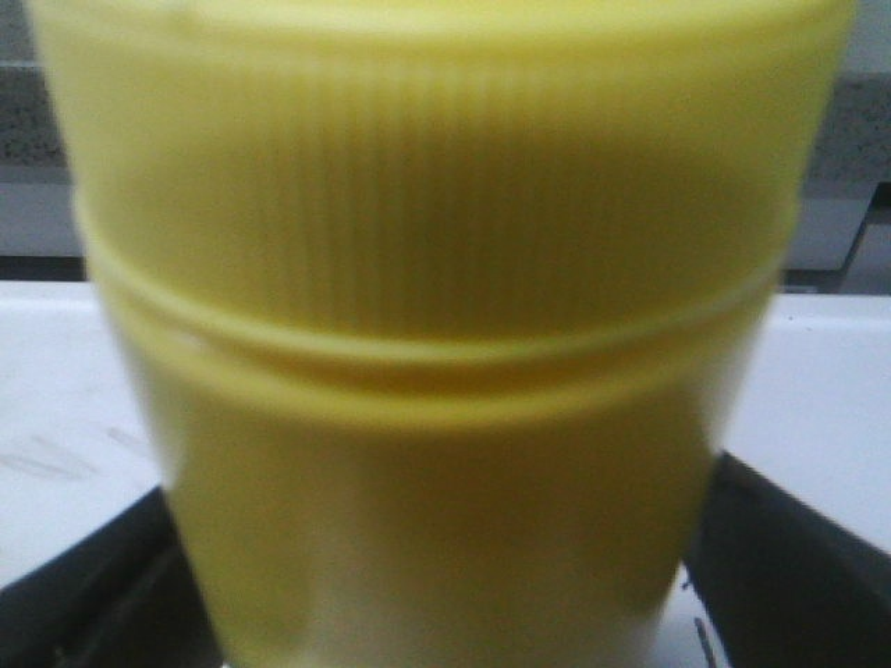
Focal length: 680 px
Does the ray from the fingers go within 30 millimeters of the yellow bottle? No
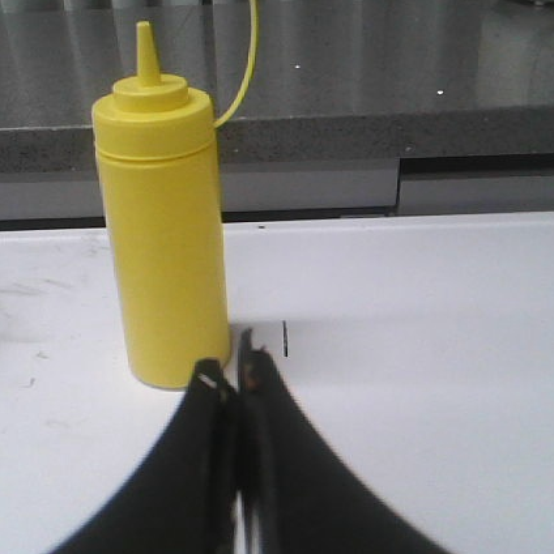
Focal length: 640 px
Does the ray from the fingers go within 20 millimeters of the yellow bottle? No
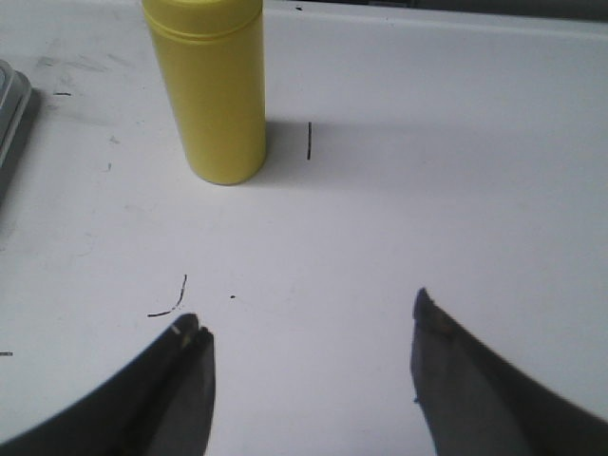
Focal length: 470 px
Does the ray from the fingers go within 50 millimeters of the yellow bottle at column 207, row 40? No
